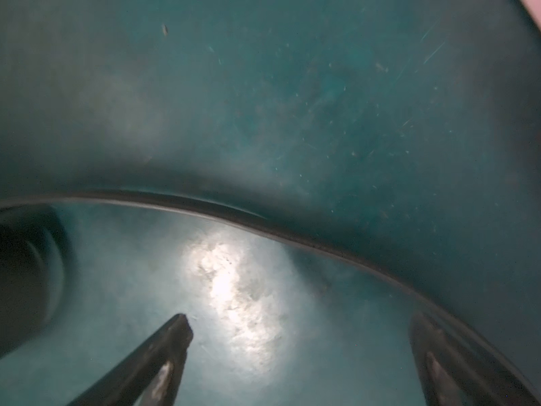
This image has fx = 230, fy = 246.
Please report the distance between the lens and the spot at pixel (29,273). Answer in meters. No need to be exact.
Approximately 0.18 m
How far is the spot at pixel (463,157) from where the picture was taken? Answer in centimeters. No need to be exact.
Approximately 13 cm
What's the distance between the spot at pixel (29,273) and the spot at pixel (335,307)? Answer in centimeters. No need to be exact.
Approximately 22 cm
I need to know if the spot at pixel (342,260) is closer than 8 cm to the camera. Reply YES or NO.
NO
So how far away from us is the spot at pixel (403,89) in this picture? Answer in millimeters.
Approximately 140 mm
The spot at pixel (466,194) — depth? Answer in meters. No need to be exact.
Approximately 0.13 m
